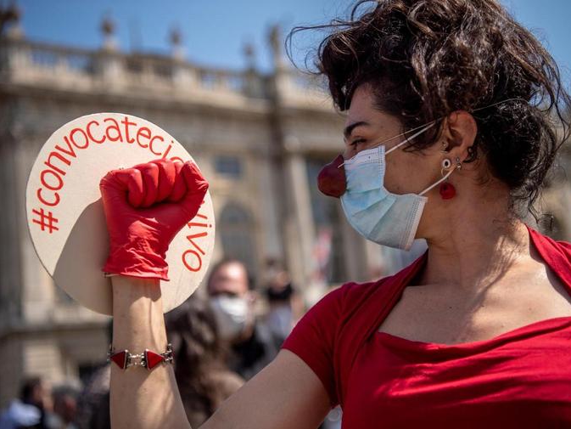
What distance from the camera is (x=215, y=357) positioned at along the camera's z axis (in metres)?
2.85

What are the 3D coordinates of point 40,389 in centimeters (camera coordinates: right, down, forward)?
(-279, 199, 776)

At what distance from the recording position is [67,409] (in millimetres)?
7604

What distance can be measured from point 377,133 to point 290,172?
21.4 m

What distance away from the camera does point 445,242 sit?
167 centimetres

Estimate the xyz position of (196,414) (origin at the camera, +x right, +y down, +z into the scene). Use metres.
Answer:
(-0.35, 0.78, 2.65)

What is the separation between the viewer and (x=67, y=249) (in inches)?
62.4

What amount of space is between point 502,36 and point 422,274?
24.4 inches

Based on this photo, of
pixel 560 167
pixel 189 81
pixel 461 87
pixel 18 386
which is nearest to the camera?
pixel 461 87

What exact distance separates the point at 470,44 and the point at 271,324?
342 cm

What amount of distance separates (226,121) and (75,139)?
21264 millimetres

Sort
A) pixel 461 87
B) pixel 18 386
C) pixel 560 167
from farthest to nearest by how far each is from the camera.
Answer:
pixel 18 386 → pixel 560 167 → pixel 461 87

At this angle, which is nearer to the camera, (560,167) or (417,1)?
(417,1)

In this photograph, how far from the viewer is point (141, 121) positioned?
1.78 m

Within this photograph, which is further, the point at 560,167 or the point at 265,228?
the point at 265,228

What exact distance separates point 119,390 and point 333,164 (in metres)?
0.78

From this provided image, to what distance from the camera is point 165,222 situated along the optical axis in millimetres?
1615

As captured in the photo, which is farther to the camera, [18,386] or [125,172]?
[18,386]

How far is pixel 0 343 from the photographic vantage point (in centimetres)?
1912

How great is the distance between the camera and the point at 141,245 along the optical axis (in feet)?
5.09

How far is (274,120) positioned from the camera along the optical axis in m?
23.6

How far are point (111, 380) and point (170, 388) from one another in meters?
0.13

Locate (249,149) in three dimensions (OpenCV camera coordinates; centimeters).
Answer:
(-121, -221, 2301)
